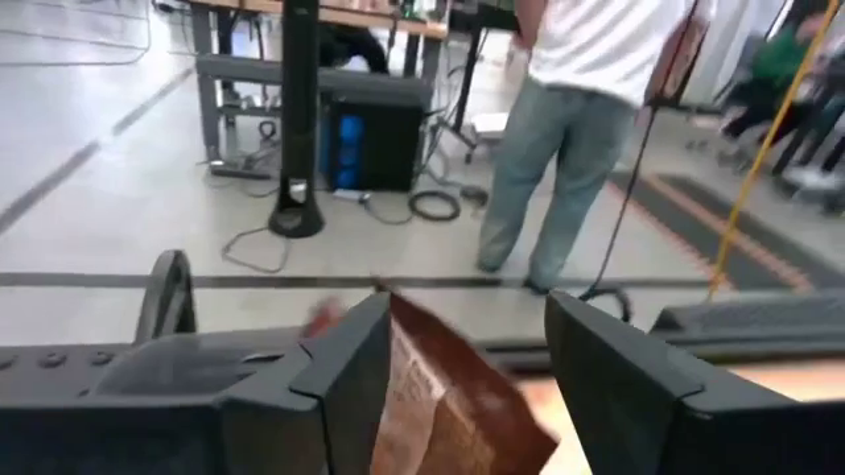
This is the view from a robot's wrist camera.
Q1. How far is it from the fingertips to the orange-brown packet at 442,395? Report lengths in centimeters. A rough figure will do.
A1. 3cm

